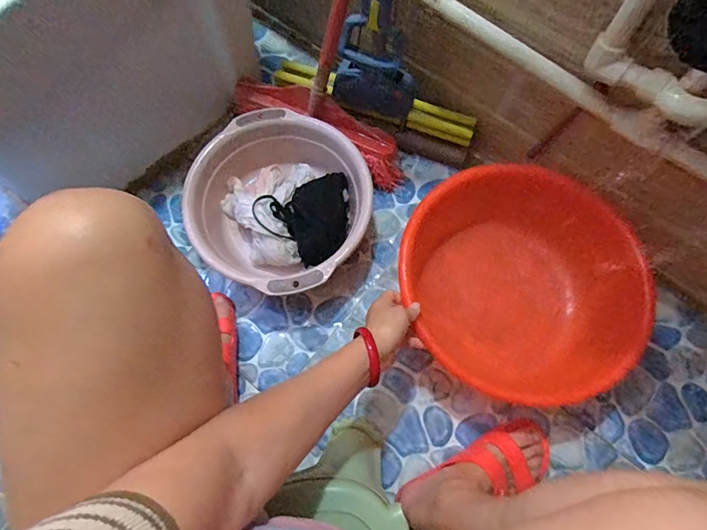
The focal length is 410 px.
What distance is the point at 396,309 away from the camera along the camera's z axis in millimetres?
530

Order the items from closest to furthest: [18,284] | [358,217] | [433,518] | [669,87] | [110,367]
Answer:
[18,284]
[110,367]
[669,87]
[433,518]
[358,217]

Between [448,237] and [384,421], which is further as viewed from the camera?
[448,237]

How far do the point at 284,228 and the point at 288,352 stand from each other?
0.212 metres

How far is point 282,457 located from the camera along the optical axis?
1.144ft

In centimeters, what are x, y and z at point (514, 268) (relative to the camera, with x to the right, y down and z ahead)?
(29.1, 0.6, 75.8)

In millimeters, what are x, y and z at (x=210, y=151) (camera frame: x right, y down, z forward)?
(-240, -191, 674)

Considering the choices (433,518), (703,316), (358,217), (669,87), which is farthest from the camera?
(703,316)

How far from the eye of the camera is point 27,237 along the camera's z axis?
0.797 feet

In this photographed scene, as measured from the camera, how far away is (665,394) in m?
0.688

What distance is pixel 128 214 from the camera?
273mm

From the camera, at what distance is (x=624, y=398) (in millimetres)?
678

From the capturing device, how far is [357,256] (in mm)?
745

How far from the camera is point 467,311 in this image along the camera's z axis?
2.409 ft

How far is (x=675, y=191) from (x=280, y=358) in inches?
27.51

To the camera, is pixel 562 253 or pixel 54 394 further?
pixel 562 253

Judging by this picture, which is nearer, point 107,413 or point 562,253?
point 107,413

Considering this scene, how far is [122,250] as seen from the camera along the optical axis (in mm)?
270

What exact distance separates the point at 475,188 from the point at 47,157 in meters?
0.922

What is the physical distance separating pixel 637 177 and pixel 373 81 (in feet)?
1.525

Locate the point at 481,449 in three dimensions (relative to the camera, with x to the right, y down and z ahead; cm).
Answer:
(18.5, 26.7, 60.1)

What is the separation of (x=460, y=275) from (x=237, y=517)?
0.562 m

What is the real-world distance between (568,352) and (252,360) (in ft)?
1.707
